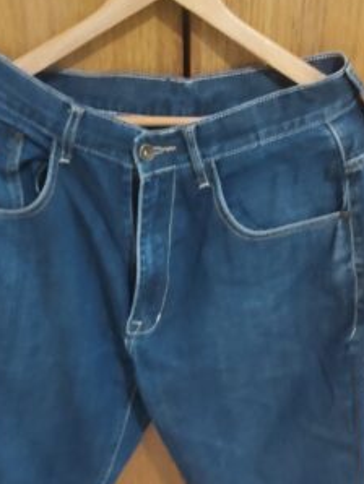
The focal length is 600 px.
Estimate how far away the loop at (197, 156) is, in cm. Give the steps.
Edges: (188, 124), (203, 189)
Real size ≈ 6.3 cm
Size in pixels = √((203 - 188)² + (189 - 124)²) = 67 px
Depth = focal length · real size / size in pixels = 600 · 6.3 / 67 = 56.4 cm
